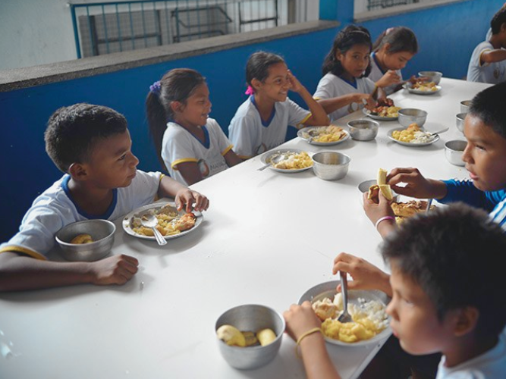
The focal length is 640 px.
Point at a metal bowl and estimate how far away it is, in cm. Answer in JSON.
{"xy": [255, 325], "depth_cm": 120.7}
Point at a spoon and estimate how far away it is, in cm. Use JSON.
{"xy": [344, 293], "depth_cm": 128.2}
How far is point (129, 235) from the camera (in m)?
1.558
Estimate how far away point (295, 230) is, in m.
1.598
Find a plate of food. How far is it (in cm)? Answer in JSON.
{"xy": [356, 308], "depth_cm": 128.7}
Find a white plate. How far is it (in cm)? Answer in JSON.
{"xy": [351, 299], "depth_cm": 131.8}
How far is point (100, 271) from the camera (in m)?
1.345
